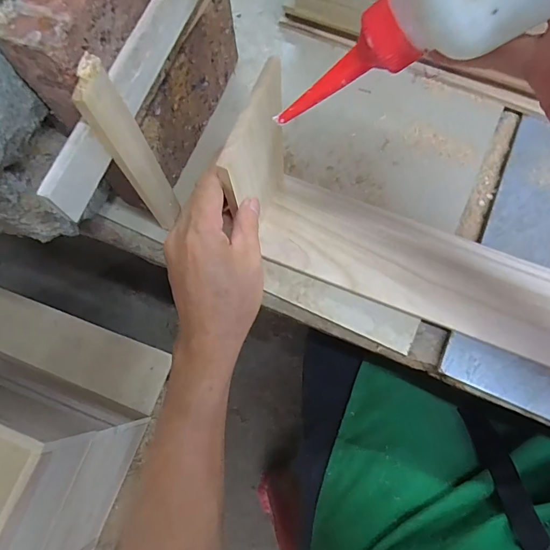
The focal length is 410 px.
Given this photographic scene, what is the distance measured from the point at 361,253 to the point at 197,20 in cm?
25.1

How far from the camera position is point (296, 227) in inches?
15.66

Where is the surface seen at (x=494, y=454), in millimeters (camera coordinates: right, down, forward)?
(233, 191, 433)

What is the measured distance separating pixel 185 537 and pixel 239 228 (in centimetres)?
21.0

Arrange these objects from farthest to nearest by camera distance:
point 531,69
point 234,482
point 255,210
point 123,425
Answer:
point 234,482 → point 123,425 → point 255,210 → point 531,69

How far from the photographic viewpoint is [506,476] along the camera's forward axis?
40.3cm

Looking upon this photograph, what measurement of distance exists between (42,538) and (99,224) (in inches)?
11.98

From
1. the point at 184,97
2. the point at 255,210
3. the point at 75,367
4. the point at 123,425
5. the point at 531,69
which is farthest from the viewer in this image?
the point at 75,367

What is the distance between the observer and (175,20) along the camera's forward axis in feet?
0.98

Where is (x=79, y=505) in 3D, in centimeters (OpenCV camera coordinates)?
(-20.6, 24.3, 43.0)

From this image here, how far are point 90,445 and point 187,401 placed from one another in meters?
0.20

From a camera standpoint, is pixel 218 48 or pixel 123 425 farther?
pixel 123 425

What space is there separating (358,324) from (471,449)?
0.21 metres

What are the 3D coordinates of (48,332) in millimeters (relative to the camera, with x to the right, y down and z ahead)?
(-346, 88, 620)

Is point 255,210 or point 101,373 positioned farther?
point 101,373

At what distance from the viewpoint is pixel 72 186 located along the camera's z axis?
9.92 inches

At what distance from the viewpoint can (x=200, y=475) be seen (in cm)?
27.8

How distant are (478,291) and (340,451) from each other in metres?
0.22

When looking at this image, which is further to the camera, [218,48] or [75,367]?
[75,367]

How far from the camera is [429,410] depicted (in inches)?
18.53

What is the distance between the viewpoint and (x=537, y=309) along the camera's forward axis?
371 millimetres

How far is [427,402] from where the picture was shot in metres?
0.48

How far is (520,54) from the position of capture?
0.19 m
